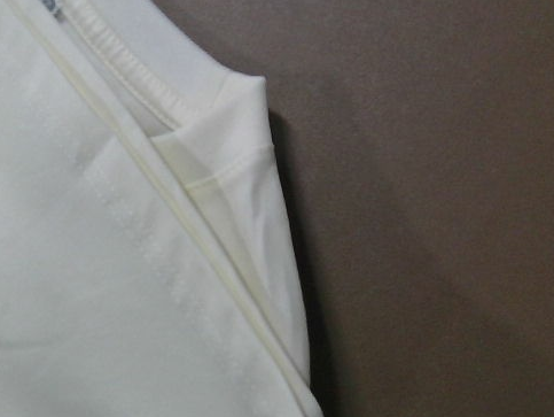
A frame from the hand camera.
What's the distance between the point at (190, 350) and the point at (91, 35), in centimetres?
12.6 centimetres
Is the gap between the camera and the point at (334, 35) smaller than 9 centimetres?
no
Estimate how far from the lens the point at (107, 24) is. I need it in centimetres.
20.2 centimetres
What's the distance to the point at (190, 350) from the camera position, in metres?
0.190 metres
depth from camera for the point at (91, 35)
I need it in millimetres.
202 millimetres
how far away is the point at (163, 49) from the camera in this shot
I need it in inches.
7.8 inches
